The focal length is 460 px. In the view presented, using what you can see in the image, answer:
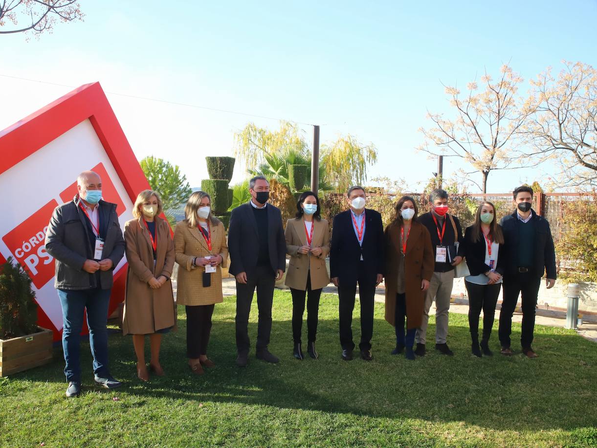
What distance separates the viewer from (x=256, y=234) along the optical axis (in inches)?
186

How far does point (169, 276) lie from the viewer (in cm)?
437

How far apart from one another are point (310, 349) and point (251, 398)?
1.33 metres

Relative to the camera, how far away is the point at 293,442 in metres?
3.18

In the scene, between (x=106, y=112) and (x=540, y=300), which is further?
(x=540, y=300)

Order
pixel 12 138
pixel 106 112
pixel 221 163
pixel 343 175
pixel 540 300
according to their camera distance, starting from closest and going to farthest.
pixel 12 138 < pixel 106 112 < pixel 540 300 < pixel 221 163 < pixel 343 175

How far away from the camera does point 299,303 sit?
5.00 meters

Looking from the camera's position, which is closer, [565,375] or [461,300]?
[565,375]

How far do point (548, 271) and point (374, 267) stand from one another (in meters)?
2.05

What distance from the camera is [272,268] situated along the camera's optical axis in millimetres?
4810

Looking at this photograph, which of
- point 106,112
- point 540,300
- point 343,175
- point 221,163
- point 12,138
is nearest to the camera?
point 12,138

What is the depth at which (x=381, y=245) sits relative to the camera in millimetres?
5057

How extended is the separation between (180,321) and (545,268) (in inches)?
201

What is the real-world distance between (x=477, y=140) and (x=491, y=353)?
2082 centimetres

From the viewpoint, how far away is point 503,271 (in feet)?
17.3

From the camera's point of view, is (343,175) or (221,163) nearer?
(221,163)

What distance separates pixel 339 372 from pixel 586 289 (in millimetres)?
5424

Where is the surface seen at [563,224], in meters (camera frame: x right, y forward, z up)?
(4.86, 8.52, -0.01)

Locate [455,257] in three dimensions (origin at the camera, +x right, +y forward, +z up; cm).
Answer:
(178, 525, -38)

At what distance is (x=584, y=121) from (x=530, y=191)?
15363 millimetres

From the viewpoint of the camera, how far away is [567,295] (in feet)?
23.3

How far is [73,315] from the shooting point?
388 centimetres

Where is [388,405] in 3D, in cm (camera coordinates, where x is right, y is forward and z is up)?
(76, 386, -152)
